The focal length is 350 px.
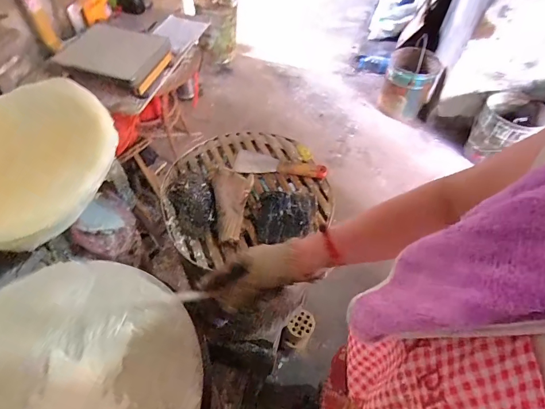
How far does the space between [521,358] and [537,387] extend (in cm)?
1.7

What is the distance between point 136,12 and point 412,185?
1555 millimetres

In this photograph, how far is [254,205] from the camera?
29.54 inches

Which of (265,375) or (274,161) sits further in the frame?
(265,375)

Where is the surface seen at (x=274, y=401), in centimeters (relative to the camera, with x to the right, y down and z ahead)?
(0.6, 65.9, 115.9)

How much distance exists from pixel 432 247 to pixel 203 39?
7.002 ft

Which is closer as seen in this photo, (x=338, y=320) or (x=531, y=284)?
(x=531, y=284)

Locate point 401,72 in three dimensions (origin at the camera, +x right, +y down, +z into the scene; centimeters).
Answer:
(72.9, -75.0, 196.5)

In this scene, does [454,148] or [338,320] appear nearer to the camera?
[338,320]

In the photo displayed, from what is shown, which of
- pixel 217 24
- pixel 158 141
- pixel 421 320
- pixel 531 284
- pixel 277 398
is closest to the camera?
pixel 531 284

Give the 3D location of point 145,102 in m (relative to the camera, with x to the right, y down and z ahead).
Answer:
(-0.458, -0.368, 1.252)

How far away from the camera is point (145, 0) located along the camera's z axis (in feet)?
5.169

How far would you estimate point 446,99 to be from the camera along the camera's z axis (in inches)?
77.89

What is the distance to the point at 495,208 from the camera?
22.2cm

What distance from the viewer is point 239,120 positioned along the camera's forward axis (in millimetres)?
1989

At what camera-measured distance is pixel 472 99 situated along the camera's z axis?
1.924 metres

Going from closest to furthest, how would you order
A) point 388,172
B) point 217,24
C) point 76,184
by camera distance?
1. point 76,184
2. point 388,172
3. point 217,24

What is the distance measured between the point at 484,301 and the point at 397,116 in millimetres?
2072

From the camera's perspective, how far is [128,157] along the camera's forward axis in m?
1.381

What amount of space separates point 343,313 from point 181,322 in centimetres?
87.5

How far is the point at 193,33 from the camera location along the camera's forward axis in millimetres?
1455

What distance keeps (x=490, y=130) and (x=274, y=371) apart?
5.167 feet

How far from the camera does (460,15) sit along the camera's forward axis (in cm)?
210.8
